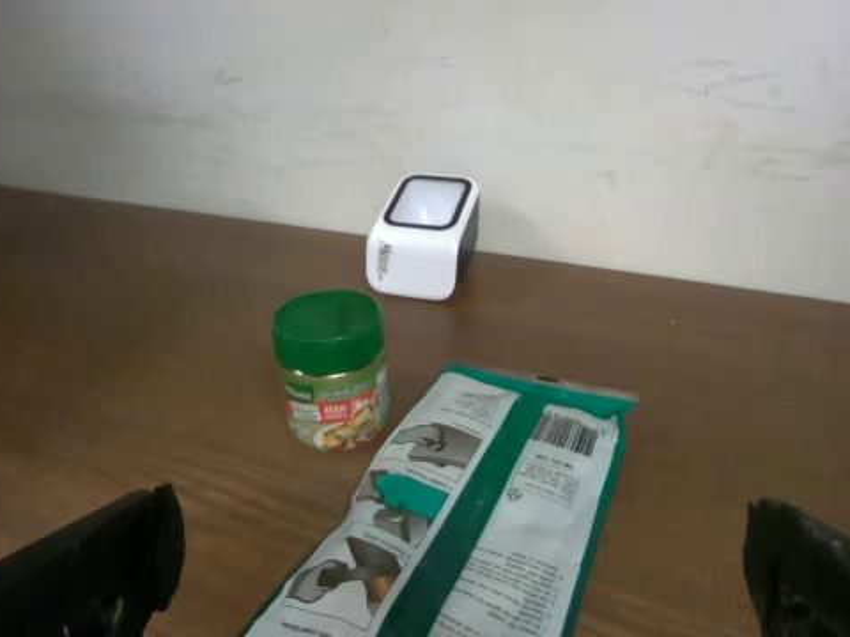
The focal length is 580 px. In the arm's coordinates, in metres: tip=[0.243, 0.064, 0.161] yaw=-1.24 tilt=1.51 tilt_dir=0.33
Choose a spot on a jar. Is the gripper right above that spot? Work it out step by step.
Jar: pixel (326, 324)
Going straight down, the gripper lands: below the image
Error right in the image ≈ -0.074 m
Error up in the image ≈ 0.228 m
Image right, in the arm's axes = (cos(yaw), sin(yaw)) = (cos(-1.24), sin(-1.24)) = (0.325, -0.946)
Image up, in the arm's axes = (-sin(yaw), cos(yaw)) = (0.946, 0.325)
Move = error right · image right + error up · image up = -0.074 · (0.325, -0.946) + 0.228 · (0.946, 0.325) = (0.192, 0.144) m
Target = tip + move = (0.243, 0.064) + (0.192, 0.144) = (0.435, 0.208) m
Distance to move = √(0.192² + 0.144²) = 0.240 m
Lined up (within 0.02 m)? 0.240 ≥ 0.02, so no
